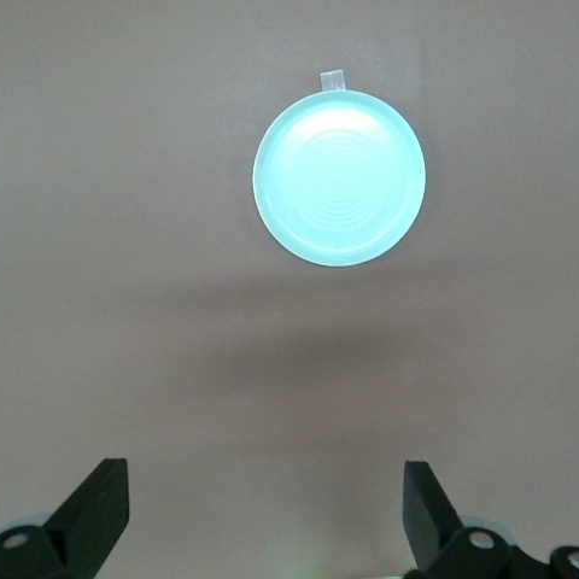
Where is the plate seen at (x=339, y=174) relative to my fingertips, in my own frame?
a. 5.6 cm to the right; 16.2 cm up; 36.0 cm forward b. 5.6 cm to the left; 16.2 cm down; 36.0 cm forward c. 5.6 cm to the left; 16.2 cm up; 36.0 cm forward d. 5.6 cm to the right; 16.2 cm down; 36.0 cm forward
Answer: a
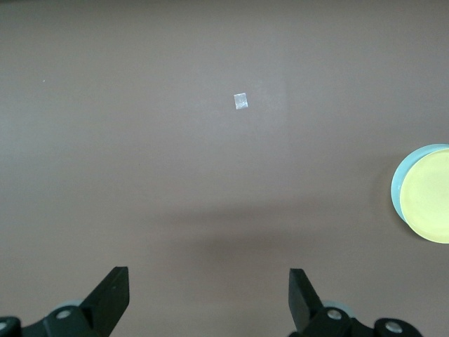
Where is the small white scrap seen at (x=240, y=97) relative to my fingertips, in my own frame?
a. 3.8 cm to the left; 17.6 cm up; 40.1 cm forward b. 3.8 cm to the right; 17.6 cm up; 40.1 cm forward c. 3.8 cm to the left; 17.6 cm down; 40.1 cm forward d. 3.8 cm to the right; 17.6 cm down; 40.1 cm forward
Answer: b
